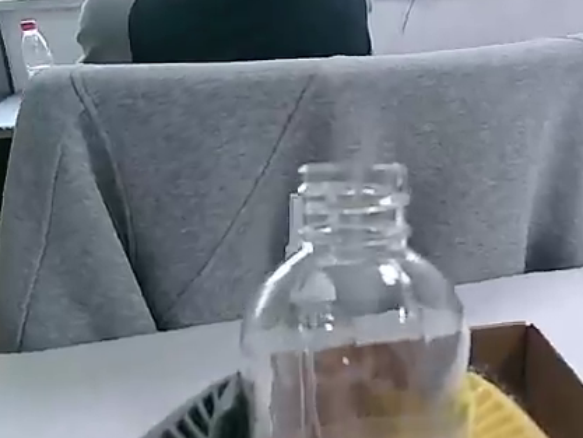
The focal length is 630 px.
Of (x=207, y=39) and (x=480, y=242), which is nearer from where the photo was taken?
(x=480, y=242)

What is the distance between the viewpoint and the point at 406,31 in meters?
2.102

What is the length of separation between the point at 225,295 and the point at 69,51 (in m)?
1.724

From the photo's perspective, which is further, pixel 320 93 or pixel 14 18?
pixel 14 18

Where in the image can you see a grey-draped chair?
[292, 165]

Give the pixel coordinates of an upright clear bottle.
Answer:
(348, 347)

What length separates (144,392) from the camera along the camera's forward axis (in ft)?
1.419

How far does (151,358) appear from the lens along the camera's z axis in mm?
473

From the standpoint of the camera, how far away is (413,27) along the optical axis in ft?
6.893

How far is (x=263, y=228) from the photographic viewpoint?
489 millimetres

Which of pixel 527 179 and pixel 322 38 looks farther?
pixel 322 38

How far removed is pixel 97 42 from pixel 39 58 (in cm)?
83.5

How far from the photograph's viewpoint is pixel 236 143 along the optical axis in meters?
0.457

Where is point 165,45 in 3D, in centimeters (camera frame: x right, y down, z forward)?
(-15.5, -21.3, 80.7)

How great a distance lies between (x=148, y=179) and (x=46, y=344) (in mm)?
156

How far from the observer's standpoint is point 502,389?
370 millimetres

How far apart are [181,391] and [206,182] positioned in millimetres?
149

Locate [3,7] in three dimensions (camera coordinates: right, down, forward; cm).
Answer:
(-83.7, -61.1, 193.6)

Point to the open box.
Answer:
(579, 420)

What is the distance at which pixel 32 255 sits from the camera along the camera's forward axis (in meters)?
0.473
